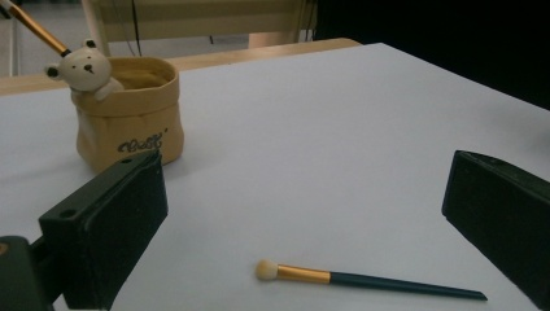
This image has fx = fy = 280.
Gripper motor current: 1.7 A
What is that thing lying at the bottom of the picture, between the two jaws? It is a makeup brush with a pale tip and a dark handle.
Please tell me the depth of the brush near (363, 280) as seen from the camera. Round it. 7 inches
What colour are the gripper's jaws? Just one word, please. Black
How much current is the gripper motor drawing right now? The gripper motor is drawing 1.7 A.
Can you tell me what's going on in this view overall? A robot's gripper, with its dark jaws open at either side, is over a table with a pale covering. A makeup brush lies on the table between the jaws, and a tan pot decorated with a small bear stands further back on the left. The background is dim, with a large dark area at the upper right.
